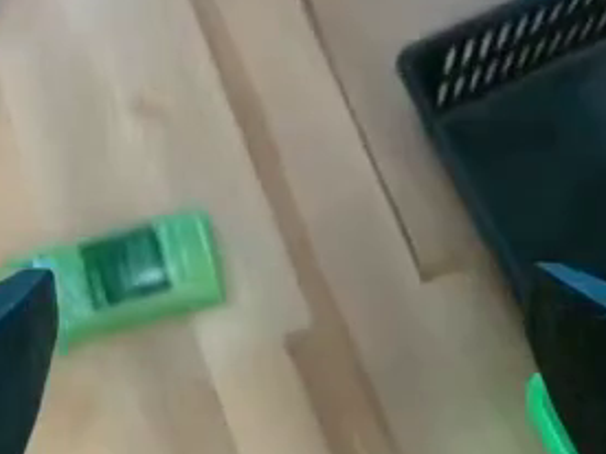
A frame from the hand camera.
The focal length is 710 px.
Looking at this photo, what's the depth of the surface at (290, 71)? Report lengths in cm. About 29.4 cm from the camera.
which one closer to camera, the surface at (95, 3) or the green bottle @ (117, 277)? The closer one is the green bottle @ (117, 277).
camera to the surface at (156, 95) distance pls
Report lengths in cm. The surface at (156, 95) sits about 29.2 cm away.
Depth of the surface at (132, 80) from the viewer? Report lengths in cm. The camera is 29.3 cm from the surface at (132, 80).
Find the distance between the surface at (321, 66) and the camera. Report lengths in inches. Estimated at 11.6 in.
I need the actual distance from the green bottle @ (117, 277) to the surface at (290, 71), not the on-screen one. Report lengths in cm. Best guess: 11.1 cm.
